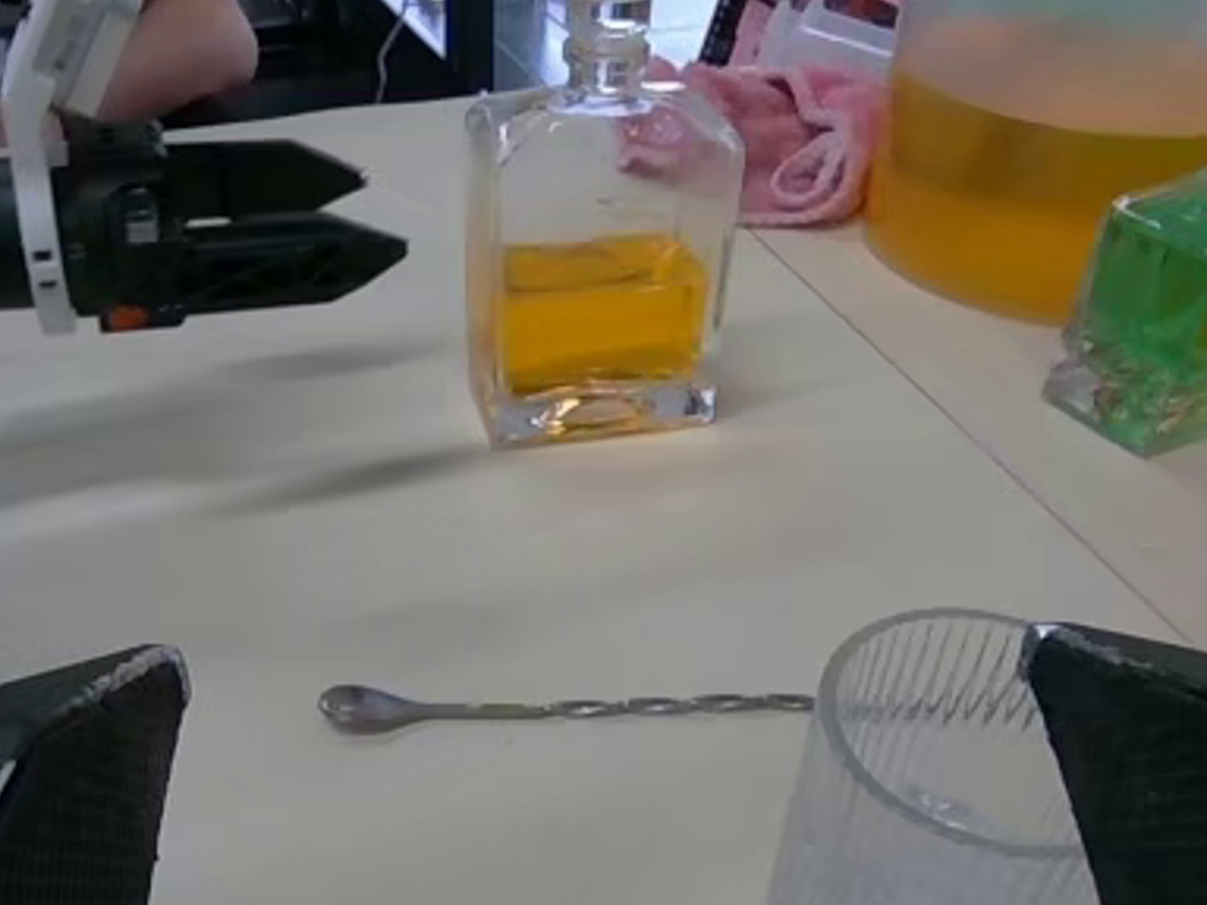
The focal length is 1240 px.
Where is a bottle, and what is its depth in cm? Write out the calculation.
Location: (605, 177)
Endpoints: (471, 213), (738, 209)
Size in pixels = √((738 − 471)² + (213 − 209)²) = 267 px
True size ≈ 9.3 cm
Depth = focal length × true size ÷ size in pixels = 1240 × 9.3 ÷ 267 = 43.2 cm
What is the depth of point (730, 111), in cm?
66.1
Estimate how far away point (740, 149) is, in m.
0.414
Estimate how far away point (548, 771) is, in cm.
35.6
